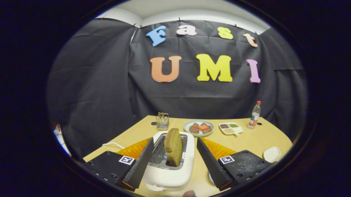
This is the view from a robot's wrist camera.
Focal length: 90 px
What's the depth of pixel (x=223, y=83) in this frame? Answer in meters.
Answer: 0.762
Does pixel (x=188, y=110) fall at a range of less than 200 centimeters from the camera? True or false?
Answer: True
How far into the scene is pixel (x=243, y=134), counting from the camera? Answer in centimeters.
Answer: 41.2
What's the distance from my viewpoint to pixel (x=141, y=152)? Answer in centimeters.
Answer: 8.4
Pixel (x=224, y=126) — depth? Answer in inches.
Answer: 21.4
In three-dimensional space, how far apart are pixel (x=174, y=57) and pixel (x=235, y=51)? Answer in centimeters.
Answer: 69.3
